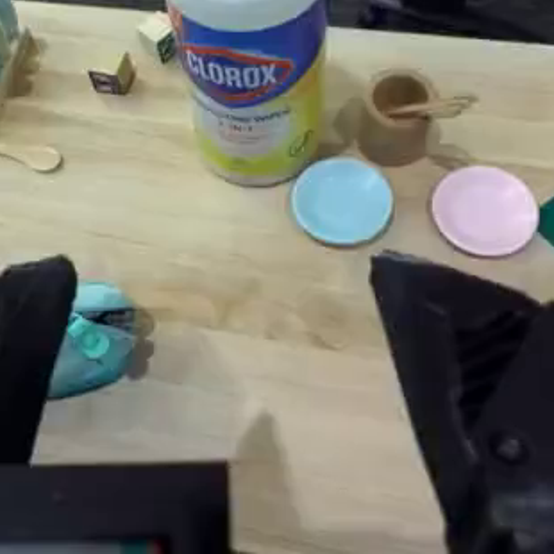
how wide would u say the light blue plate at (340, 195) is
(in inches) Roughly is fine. I'd estimate 3 in.
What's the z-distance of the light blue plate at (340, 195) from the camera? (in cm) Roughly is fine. 53 cm or so.
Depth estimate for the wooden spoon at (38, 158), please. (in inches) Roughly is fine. It's about 23 in away.
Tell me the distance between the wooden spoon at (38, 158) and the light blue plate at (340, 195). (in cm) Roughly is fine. ~27 cm
